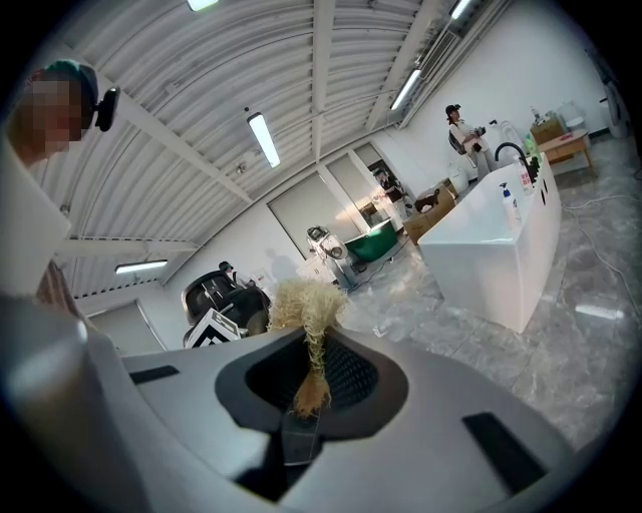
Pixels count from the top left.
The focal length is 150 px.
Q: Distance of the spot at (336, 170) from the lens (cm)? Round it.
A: 371
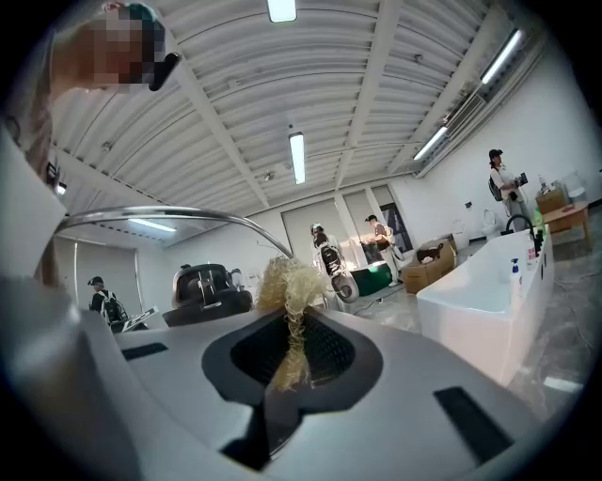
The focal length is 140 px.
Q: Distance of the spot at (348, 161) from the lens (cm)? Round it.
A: 264
